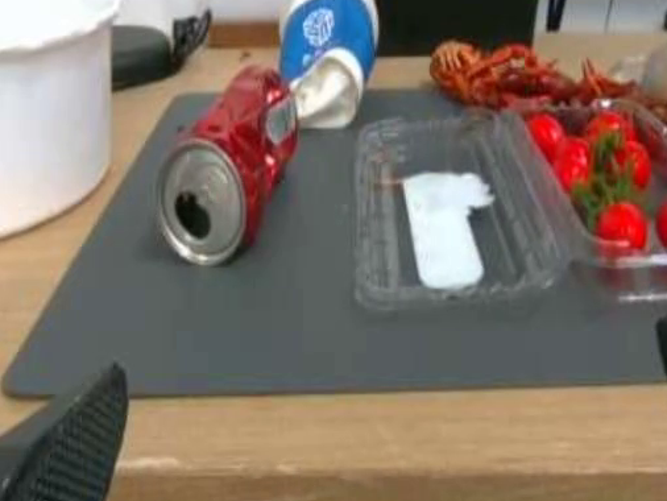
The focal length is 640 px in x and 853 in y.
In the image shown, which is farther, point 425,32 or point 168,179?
point 425,32

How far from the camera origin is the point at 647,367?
0.924ft

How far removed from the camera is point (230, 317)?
1.054 feet

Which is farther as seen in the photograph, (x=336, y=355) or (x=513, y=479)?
(x=336, y=355)

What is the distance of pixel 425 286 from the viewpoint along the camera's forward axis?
318mm

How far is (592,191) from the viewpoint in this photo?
382mm

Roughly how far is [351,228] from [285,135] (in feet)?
0.278

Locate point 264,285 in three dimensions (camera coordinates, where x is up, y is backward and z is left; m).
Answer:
(-0.014, -0.344, 0.037)

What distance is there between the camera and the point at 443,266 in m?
0.345

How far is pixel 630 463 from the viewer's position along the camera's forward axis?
0.776 feet

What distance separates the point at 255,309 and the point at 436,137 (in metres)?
0.209

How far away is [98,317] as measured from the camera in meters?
0.324

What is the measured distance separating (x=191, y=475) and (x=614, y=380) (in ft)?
0.587

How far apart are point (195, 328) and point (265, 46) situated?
528 millimetres

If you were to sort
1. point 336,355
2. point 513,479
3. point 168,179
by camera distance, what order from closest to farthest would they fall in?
point 513,479 → point 336,355 → point 168,179

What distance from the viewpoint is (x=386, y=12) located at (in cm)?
72.9

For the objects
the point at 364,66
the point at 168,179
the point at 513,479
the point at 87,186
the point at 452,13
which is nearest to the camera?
the point at 513,479

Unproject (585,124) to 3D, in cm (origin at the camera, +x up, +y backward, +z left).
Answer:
(6.8, -47.3, -18.3)

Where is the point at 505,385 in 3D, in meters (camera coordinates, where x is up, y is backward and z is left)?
(-0.044, -0.274, -0.074)

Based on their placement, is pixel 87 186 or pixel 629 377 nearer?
pixel 629 377

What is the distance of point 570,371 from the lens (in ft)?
0.917

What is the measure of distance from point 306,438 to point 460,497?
6.2 centimetres

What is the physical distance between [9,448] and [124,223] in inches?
13.27
